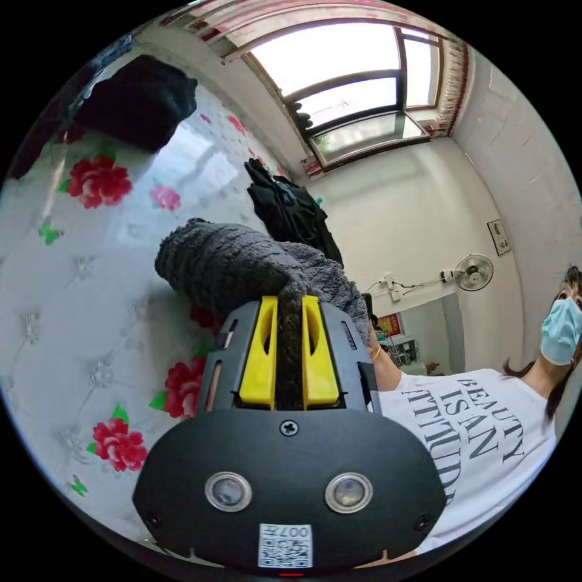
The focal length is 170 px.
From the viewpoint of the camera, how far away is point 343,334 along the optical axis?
90 millimetres

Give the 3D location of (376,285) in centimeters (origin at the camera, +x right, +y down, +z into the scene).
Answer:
(121.3, -15.1, 233.3)

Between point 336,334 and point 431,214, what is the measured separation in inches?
116.10

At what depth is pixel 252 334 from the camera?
88 mm

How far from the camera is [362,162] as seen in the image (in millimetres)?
2178

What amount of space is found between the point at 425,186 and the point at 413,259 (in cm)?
122.9

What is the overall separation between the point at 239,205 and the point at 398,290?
2.354m

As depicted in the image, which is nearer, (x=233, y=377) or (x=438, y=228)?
(x=233, y=377)

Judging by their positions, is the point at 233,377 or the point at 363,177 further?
the point at 363,177

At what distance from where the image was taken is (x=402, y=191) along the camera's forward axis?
200.3 centimetres

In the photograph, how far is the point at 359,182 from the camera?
7.436ft

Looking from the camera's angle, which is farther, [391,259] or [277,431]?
[391,259]

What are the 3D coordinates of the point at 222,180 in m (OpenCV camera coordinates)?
(-0.304, -0.489, 0.598)

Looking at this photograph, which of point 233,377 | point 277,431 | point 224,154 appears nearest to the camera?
point 277,431

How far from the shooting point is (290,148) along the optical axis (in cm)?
195.4

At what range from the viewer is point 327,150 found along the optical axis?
6.995ft

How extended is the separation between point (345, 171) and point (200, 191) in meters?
2.782

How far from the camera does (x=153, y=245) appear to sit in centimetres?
28.3

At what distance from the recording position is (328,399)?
0.201ft

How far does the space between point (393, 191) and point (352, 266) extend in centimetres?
137.8

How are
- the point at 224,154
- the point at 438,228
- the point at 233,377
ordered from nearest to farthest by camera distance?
the point at 233,377 → the point at 224,154 → the point at 438,228

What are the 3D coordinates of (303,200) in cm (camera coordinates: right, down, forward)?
(6.7, -67.6, 110.7)

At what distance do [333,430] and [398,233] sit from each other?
273.2 centimetres
